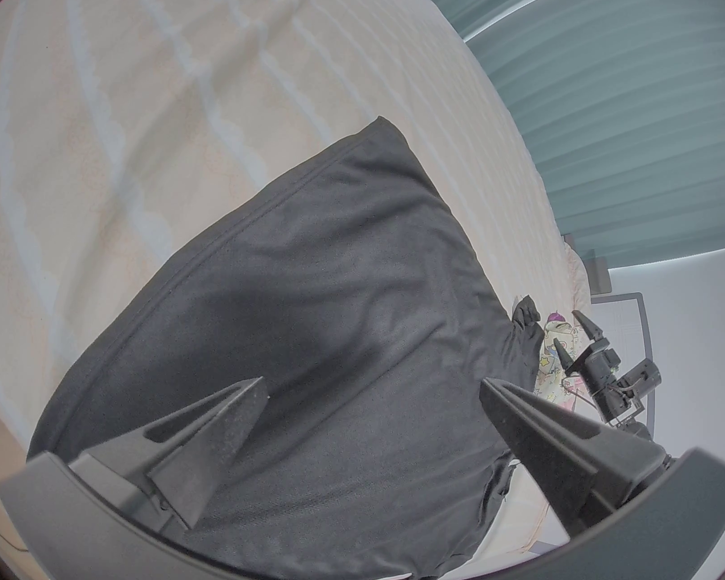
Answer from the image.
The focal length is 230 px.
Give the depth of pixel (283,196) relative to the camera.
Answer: Approx. 15 cm.
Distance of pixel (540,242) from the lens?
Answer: Approx. 63 cm.
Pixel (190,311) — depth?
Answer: Approx. 11 cm.
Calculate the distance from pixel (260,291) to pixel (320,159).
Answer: Approx. 11 cm.
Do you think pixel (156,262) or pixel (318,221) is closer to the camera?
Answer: Pixel (156,262).
